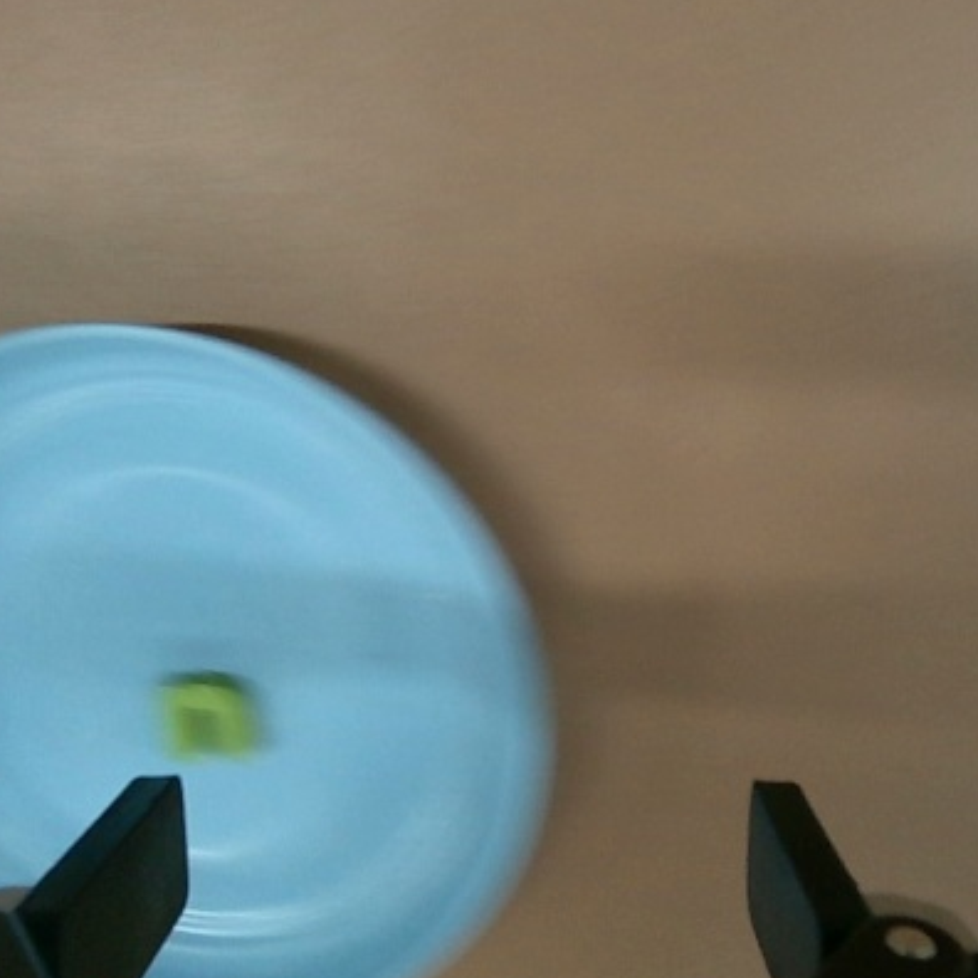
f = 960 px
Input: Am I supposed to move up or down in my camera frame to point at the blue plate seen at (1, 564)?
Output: Up
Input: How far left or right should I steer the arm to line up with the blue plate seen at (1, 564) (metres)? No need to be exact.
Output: Left by 0.13 m
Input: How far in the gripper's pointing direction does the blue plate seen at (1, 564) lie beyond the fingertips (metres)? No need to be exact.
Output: 0.10 m
